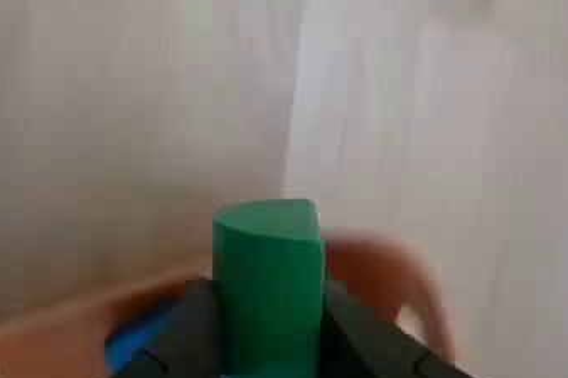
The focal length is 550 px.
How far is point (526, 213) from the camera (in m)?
0.218
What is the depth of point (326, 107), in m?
0.199
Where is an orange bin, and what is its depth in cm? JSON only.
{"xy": [31, 367], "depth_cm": 19.2}
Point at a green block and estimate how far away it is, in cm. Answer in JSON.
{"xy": [267, 232], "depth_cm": 8.9}
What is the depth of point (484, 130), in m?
0.210
